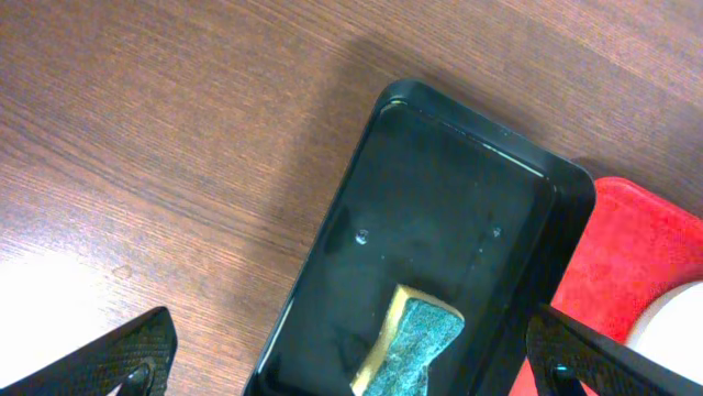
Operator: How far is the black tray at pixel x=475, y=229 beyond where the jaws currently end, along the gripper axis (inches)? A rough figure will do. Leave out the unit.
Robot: 7
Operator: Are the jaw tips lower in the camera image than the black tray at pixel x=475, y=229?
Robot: yes
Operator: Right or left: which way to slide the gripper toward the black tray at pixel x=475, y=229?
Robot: right
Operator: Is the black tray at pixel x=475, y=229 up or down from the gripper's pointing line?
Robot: down
